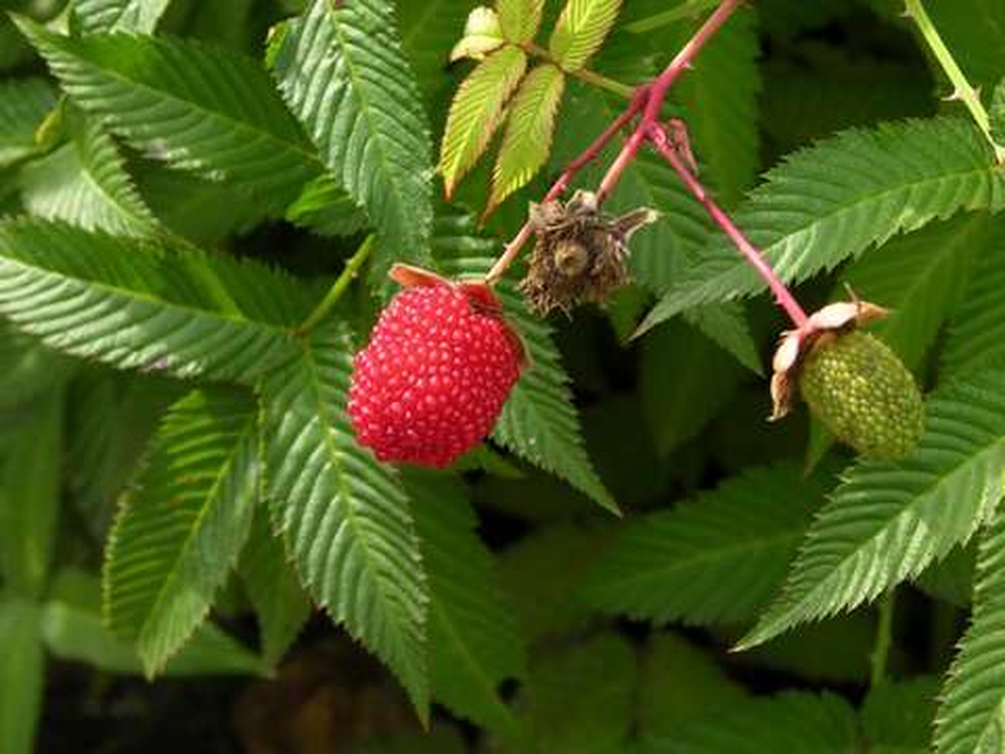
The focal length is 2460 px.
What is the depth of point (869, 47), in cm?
46.7
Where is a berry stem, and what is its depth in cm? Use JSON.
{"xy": [727, 225], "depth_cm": 30.6}
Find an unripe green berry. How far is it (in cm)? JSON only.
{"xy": [863, 394], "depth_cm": 29.5}
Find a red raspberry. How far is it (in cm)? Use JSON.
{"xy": [434, 371], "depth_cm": 30.3}
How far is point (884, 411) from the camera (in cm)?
29.5
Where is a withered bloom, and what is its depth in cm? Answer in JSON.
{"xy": [578, 252], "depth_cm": 30.2}
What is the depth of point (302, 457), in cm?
35.4
